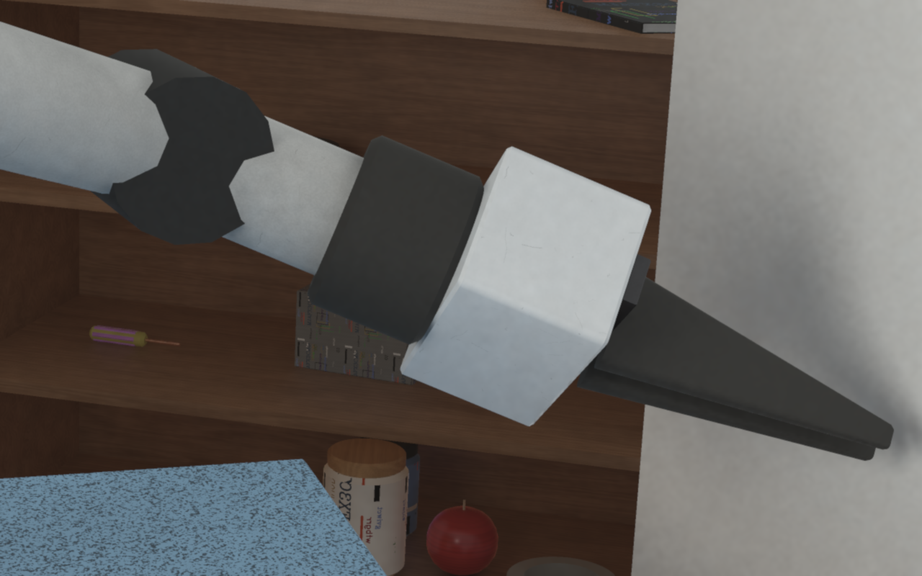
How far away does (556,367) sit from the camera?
2.299 ft

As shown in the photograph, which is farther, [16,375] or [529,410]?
[16,375]

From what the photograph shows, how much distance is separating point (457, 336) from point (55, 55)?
0.18 m

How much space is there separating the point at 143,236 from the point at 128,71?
1.44 meters

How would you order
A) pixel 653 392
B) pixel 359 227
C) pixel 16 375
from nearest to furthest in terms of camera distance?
pixel 359 227
pixel 653 392
pixel 16 375

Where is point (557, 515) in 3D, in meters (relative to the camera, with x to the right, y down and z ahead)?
(0.105, 0.246, 2.067)

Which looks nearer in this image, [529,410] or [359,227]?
[359,227]

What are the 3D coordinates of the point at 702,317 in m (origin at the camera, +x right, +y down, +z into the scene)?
(0.091, 0.011, 0.724)

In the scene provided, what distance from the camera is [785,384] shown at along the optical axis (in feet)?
2.38

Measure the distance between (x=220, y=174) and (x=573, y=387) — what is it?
4.032ft

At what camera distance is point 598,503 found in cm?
205.5

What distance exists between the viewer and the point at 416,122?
6.550ft

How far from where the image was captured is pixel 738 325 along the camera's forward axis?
897 millimetres

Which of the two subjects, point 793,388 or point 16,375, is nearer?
point 793,388

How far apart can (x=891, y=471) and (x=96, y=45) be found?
1438 mm

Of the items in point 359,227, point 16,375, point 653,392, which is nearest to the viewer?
point 359,227

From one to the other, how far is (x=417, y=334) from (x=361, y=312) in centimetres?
2.2

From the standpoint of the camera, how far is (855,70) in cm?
79.0

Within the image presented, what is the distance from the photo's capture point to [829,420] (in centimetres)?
72.5

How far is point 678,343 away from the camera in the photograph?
71.7 cm

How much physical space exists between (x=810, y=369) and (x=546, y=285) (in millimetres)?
205

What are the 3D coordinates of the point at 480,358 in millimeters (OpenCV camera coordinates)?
(7, 26, 716)

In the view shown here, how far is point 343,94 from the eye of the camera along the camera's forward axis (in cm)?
200.7
